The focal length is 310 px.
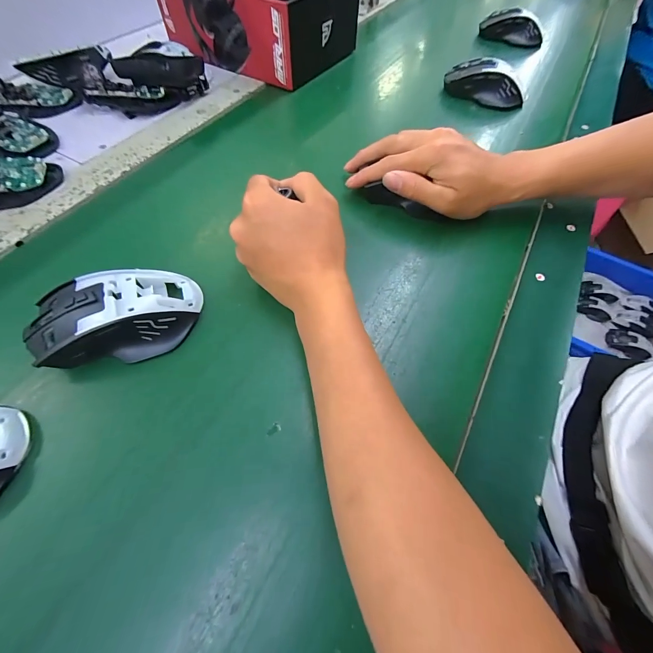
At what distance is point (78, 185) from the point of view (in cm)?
32.1

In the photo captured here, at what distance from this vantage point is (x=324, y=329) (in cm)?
18.8

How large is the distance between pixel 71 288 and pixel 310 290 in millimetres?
173

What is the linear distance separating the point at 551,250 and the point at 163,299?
0.34m

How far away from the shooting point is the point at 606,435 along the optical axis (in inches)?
11.35

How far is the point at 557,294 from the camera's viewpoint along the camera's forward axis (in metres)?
0.27

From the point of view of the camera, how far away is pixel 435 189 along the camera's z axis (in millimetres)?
280

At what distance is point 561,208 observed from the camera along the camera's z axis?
330 mm

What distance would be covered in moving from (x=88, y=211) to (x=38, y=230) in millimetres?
44

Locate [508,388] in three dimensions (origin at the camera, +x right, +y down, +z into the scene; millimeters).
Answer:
(146, 50, 248)

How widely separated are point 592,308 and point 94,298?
1.16 m

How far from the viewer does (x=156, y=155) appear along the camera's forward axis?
349 millimetres

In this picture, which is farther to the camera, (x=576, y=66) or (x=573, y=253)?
(x=576, y=66)

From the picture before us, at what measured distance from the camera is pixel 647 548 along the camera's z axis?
233 mm

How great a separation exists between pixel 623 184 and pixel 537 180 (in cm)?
7.9

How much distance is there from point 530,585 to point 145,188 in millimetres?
415

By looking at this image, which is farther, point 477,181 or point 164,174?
point 164,174

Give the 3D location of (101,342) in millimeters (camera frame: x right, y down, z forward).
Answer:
(-152, 11, 210)

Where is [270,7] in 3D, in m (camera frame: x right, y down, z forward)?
(-0.067, -0.383, 0.372)

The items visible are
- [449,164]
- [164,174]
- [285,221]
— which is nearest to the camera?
[285,221]

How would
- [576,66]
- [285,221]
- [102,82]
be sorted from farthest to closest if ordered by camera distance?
[576,66] > [102,82] > [285,221]

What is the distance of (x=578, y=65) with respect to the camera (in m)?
0.88

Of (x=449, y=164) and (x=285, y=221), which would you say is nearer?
(x=285, y=221)
